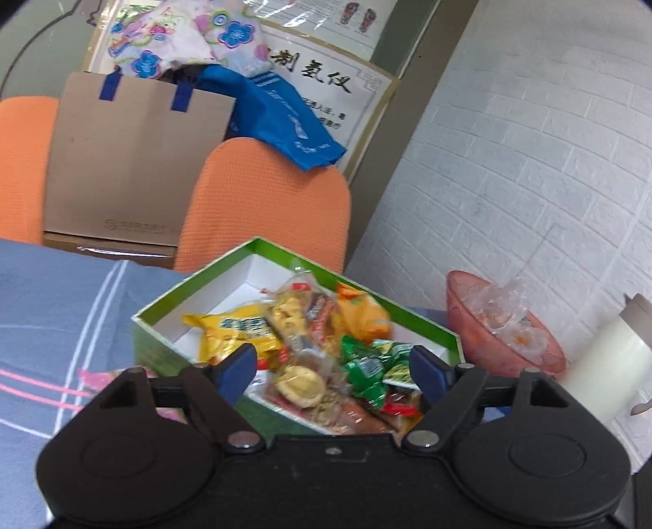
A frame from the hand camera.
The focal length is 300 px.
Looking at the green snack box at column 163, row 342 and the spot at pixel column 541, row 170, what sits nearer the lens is the green snack box at column 163, row 342.
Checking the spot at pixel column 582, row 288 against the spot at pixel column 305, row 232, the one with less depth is the spot at pixel column 582, row 288.
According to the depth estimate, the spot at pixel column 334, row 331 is 10.5 inches from the camera.
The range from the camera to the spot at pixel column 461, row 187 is 28.3 inches.
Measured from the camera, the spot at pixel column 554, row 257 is 19.1 inches away.
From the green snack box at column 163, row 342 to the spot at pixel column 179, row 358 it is 0.6 inches.
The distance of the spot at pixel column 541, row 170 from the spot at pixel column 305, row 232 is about 21.3 inches.
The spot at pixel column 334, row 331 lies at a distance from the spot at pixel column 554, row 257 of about 19.4 inches.
